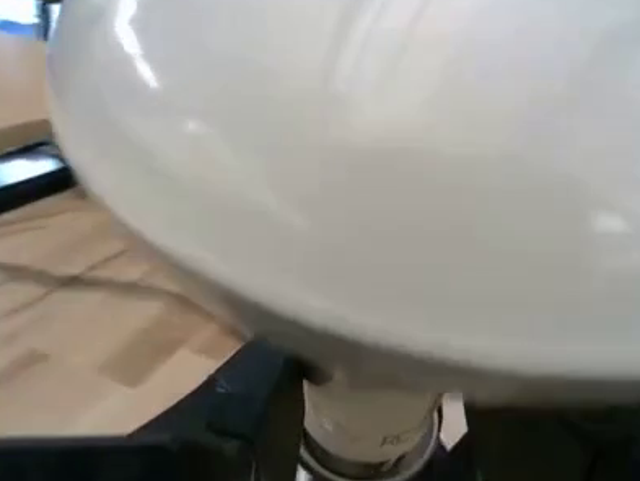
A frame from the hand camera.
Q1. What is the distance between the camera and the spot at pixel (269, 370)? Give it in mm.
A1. 79 mm from the camera.

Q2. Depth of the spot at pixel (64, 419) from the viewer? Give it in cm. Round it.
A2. I'd say 33 cm.

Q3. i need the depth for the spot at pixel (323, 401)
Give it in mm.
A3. 92 mm from the camera.

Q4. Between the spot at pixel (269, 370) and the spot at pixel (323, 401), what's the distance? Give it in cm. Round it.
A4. 2 cm

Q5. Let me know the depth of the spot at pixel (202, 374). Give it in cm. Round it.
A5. It's roughly 39 cm from the lens.

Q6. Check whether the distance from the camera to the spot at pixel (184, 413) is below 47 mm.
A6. No.

